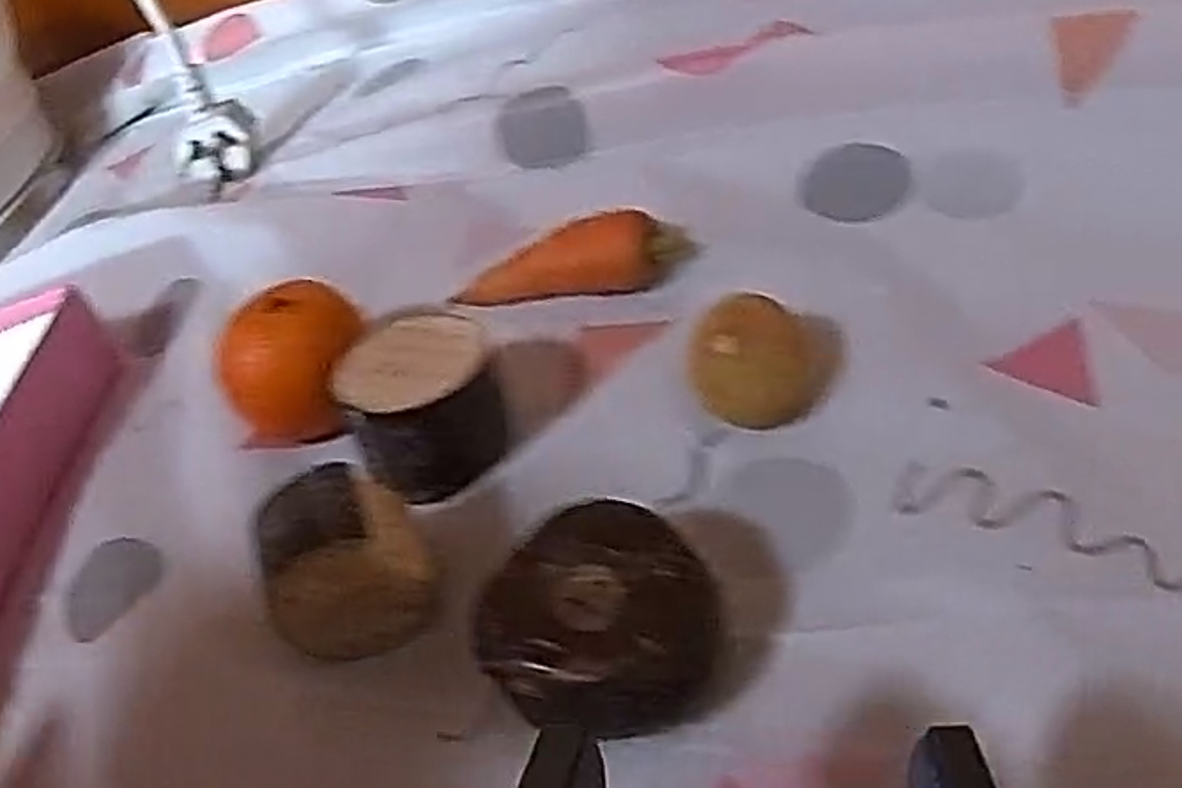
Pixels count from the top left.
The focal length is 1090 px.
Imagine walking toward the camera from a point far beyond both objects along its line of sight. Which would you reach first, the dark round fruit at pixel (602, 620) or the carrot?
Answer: the carrot
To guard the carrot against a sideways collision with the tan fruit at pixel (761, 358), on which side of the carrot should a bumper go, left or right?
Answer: right
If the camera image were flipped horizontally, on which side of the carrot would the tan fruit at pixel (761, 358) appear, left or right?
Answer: left
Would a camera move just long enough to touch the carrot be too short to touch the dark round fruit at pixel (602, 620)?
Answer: no
